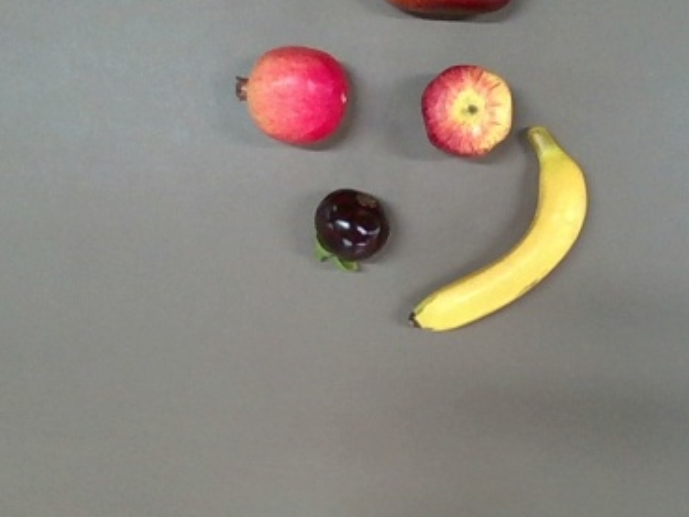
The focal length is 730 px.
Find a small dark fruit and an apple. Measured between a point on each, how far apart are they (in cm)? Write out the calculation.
Small dark fruit: pixel (351, 220), depth: about 57.2 cm
Apple: pixel (467, 98), depth: about 54.0 cm
Offset in the image plane: about 12.3 cm
Depth offset = 57.2 - 54.0 = 3.2 cm
Distance = sqrt(offset in the image plane^2 + depth offset^2) = sqrt(12.3^2 + 3.2^2) = 12.7 cm
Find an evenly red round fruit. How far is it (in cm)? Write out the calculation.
Pixel: (296, 88)
Opposite edges: (263, 57), (332, 131)
Size in pixels = sqrt((332 - 263)^2 + (131 - 57)^2) = 101 px
Actual size: about 7.5 cm
Depth = focal length * actual size / size in pixels = 730 * 7.5 / 101 = 54.2 cm
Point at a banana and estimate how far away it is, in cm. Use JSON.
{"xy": [500, 281], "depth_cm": 58.7}
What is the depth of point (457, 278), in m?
0.628
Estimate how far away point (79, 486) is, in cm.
68.3
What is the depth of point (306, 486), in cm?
67.0
